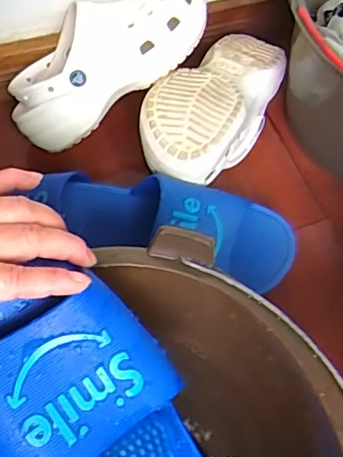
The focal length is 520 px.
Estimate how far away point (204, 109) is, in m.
0.53
